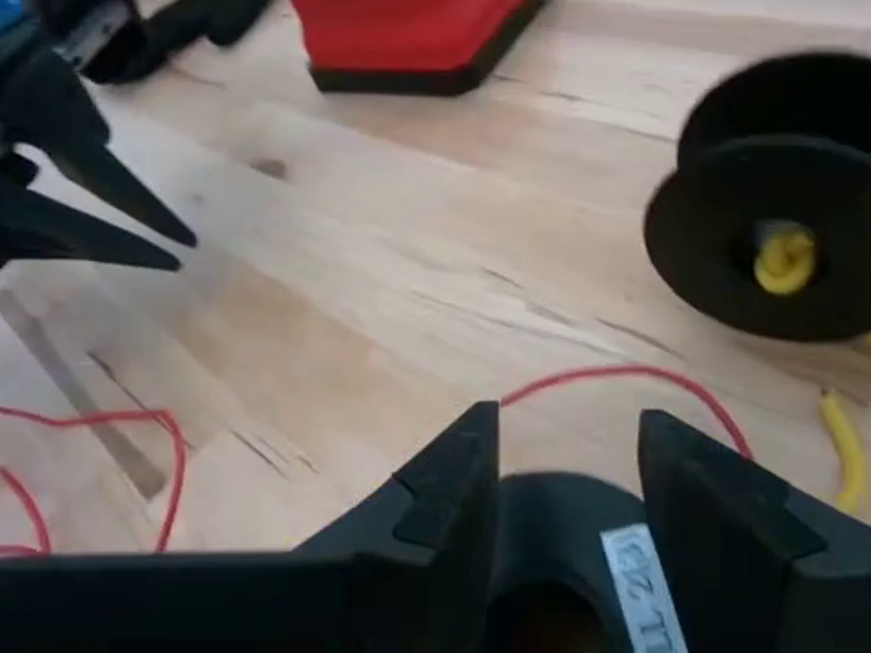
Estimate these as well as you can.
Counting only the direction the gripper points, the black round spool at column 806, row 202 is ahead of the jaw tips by 3 cm.
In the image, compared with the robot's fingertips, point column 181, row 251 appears higher.
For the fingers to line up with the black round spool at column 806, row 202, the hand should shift 5 cm to the right.
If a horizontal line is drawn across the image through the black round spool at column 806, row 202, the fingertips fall below it.
